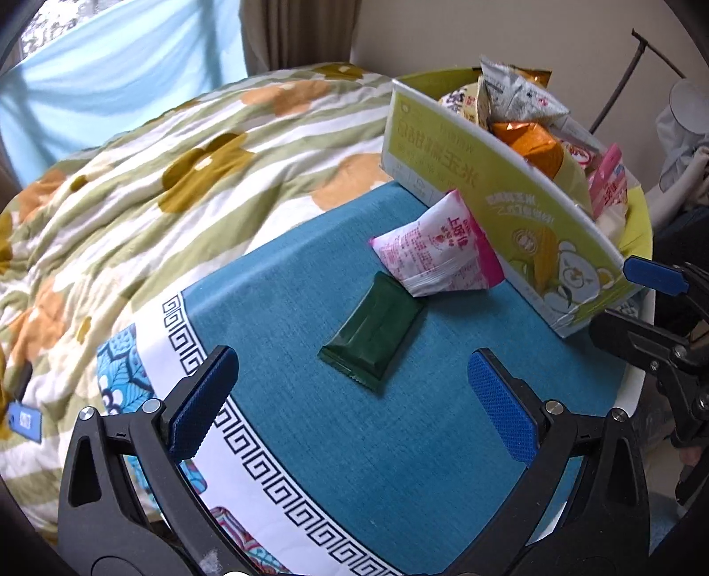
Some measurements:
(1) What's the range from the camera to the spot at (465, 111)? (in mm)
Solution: About 203 mm from the camera.
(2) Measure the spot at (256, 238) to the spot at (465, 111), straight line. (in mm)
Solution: About 366 mm, straight-line.
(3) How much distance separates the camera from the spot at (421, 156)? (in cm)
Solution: Approximately 24.6 cm.
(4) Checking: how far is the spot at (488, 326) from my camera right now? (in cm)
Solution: Its depth is about 21.9 cm.
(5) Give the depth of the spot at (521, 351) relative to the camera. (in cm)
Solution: It's 20.8 cm away.
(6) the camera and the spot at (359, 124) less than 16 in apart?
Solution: No.
